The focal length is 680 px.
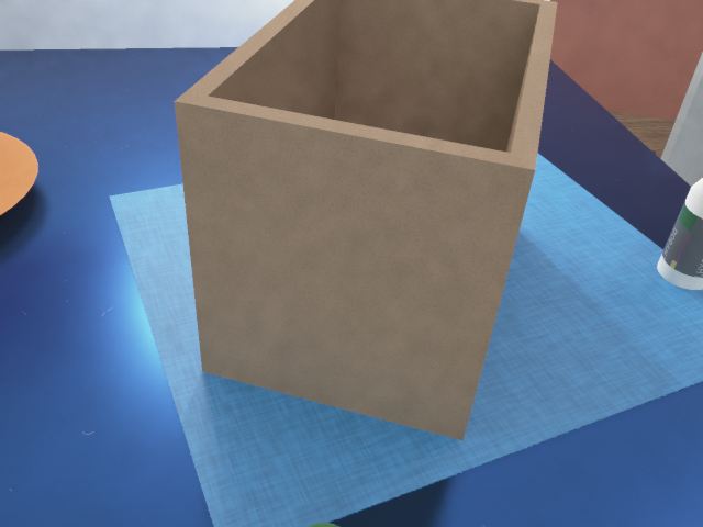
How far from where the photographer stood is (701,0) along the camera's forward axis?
7.883 feet

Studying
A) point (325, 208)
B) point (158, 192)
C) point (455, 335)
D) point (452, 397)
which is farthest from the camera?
point (158, 192)

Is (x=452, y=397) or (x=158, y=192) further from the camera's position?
(x=158, y=192)

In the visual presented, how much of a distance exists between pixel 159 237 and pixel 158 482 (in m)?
0.269

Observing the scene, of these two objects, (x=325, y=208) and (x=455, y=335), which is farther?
(x=455, y=335)

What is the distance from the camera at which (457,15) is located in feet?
1.933

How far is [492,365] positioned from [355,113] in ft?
0.938

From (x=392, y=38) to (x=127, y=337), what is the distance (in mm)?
349

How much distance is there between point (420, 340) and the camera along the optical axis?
434 mm

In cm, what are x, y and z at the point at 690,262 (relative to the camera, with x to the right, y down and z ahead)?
(30.9, -0.1, 61.7)

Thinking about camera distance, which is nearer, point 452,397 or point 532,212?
point 452,397

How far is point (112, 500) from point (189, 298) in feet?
0.635

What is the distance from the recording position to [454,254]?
1.270ft

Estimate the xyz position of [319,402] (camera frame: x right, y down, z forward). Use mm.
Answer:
(-24, 102, 497)

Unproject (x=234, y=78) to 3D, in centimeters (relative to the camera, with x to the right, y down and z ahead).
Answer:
(-7.2, -11.4, 41.8)

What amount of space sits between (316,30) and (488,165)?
27.3cm

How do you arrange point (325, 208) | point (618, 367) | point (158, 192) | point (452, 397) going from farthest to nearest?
point (158, 192)
point (618, 367)
point (452, 397)
point (325, 208)

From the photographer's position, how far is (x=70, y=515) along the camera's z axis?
416 mm

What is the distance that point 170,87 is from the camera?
2.978 ft

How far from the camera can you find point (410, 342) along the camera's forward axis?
437 millimetres

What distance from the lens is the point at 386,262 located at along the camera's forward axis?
404mm

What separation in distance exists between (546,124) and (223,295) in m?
0.590

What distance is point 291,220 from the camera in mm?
405
